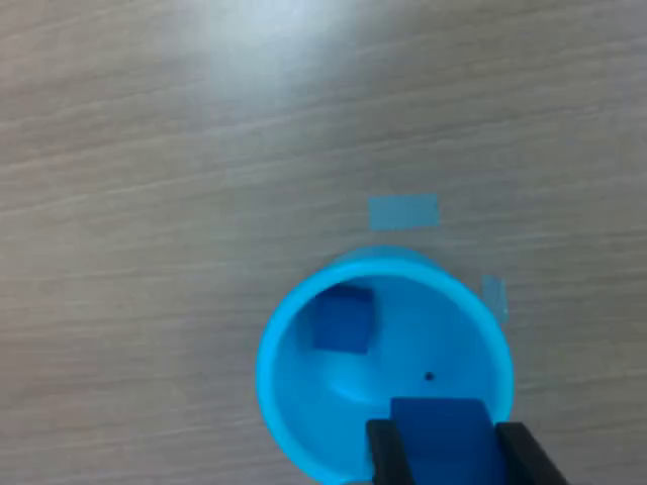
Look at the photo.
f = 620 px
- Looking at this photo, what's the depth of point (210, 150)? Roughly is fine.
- I'd estimate 12 in.
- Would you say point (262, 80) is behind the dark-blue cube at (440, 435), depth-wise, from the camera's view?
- Yes
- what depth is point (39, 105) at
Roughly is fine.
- About 12 in.
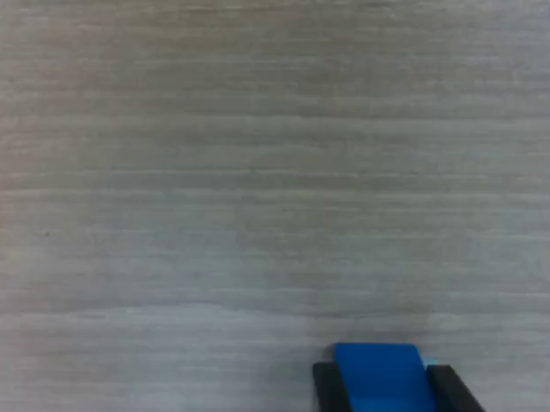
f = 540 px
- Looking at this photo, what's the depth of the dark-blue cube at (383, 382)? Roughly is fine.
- I'd estimate 6 in.
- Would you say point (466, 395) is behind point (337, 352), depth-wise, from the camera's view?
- No
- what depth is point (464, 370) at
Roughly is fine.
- About 7 in.
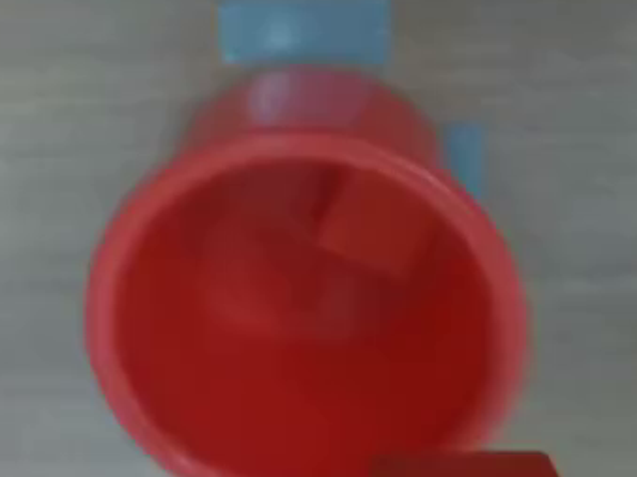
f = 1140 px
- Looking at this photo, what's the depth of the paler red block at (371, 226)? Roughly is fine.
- I'd estimate 12 in.
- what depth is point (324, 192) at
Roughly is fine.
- About 12 in.
